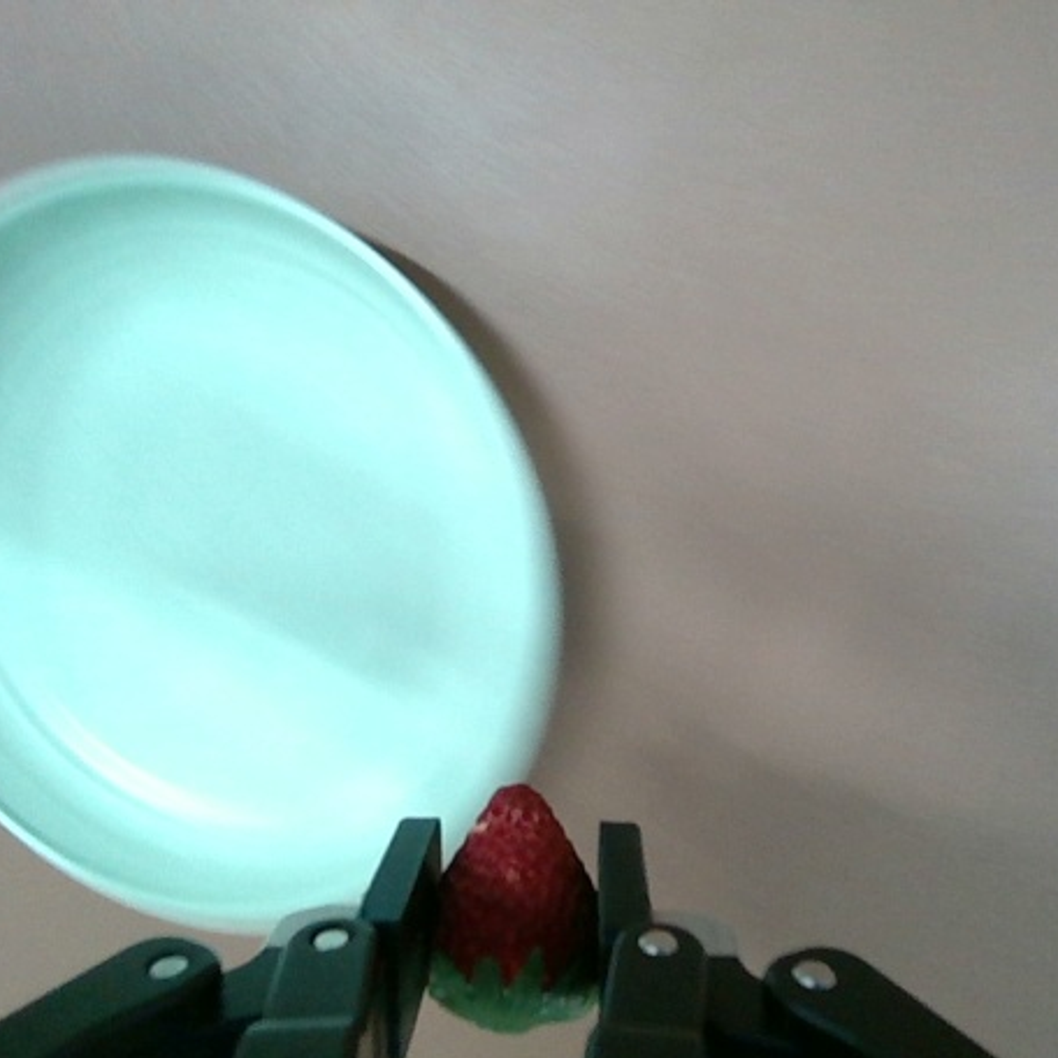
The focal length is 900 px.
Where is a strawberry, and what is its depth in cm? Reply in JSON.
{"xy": [513, 903], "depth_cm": 13.9}
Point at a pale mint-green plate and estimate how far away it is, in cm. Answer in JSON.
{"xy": [172, 534], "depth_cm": 24.9}
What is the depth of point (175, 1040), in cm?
10.4
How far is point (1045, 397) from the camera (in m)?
0.20
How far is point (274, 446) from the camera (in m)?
0.24
